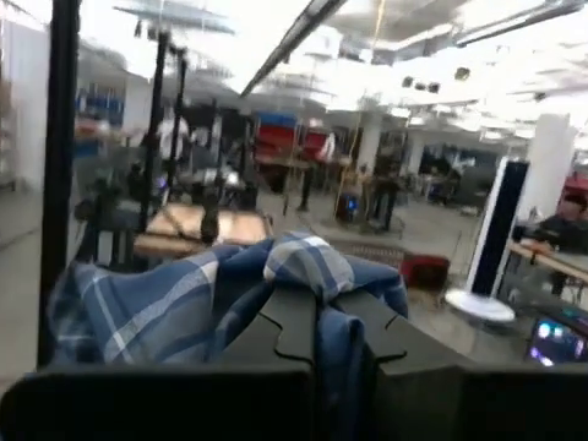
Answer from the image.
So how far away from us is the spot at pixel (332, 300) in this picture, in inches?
Roughly 3.3 inches.
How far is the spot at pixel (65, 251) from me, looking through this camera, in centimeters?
Roughly 71.9 centimeters.
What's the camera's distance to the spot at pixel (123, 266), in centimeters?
Roughly 207.8 centimeters.
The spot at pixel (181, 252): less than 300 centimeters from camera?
Yep.
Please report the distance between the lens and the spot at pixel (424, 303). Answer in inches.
Roughly 179.5 inches.
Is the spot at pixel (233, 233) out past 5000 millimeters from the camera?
Nope.
